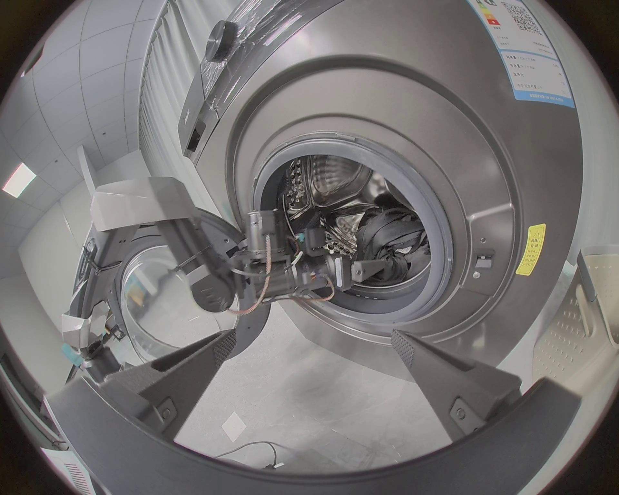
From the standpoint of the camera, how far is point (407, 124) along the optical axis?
0.336 feet

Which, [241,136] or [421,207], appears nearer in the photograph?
[421,207]

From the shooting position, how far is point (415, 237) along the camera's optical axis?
279mm

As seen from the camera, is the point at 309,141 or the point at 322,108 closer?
the point at 322,108

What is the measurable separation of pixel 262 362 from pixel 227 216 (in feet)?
2.056

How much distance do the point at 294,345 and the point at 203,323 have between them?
417mm

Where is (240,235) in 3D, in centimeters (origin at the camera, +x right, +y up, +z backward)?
(-15.2, 2.7, -35.0)

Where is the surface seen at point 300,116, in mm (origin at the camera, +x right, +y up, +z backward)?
(-10, 136, -148)

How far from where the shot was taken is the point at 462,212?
115 mm

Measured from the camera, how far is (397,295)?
0.935ft

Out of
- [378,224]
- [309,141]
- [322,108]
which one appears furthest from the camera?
[378,224]

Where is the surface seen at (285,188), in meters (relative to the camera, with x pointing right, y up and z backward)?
(-0.045, 0.108, -0.297)

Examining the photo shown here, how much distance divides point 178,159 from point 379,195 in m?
2.097

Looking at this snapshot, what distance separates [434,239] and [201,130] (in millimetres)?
394

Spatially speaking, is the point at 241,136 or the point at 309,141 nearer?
the point at 309,141

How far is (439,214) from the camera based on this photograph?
0.126 m

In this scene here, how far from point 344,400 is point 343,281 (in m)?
0.453

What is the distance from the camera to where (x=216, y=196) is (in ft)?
1.165

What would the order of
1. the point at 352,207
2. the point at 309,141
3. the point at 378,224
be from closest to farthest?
the point at 309,141 < the point at 378,224 < the point at 352,207

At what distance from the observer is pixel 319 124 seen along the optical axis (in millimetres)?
145

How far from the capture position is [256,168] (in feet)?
0.767

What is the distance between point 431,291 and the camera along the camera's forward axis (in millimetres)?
174

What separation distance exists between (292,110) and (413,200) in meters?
0.151
